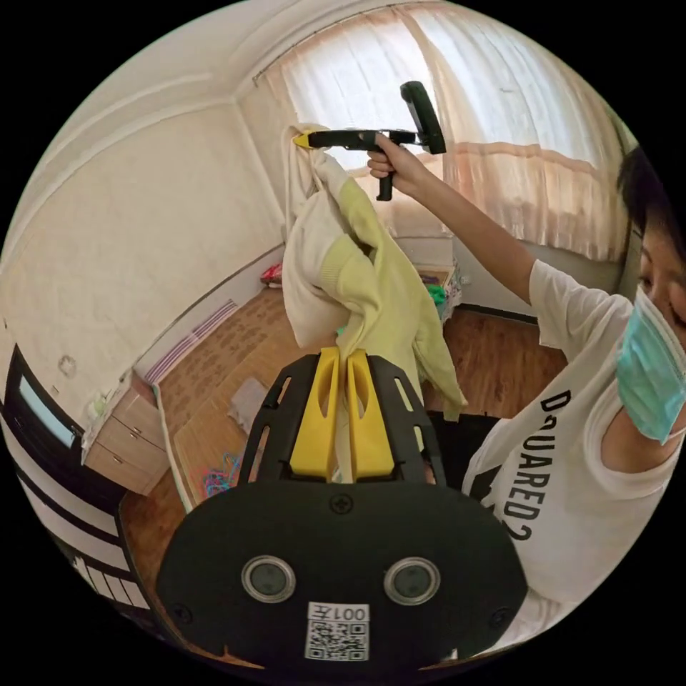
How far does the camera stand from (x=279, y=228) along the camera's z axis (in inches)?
83.92

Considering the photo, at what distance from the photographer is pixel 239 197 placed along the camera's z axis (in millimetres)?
1647

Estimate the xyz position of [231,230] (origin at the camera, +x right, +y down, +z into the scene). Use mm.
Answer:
(-1212, -1250, 1719)

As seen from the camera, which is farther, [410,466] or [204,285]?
[204,285]

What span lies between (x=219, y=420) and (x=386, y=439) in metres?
1.243

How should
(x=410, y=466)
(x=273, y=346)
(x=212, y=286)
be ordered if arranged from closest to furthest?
(x=410, y=466) < (x=273, y=346) < (x=212, y=286)

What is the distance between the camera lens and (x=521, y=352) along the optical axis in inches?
54.29

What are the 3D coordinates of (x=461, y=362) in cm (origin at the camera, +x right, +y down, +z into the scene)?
(96.0, 11.6, 152.3)

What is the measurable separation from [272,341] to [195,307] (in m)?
1.079

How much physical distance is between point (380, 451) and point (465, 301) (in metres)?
2.171

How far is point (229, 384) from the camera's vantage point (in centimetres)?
118.1

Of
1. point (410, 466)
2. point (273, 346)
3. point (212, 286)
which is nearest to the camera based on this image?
point (410, 466)

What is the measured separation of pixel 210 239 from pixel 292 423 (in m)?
2.318

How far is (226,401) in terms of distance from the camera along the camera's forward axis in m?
1.078

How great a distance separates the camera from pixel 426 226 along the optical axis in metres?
1.308

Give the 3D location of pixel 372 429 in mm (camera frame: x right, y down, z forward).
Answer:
(10, 31, 75)

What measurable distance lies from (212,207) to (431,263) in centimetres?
220.0

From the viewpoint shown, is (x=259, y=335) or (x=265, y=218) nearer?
(x=259, y=335)

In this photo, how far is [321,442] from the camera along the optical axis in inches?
2.74

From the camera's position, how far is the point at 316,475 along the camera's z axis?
61 millimetres

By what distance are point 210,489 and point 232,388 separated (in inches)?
24.81

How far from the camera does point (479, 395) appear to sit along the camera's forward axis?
127.9cm

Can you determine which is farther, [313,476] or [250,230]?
[250,230]
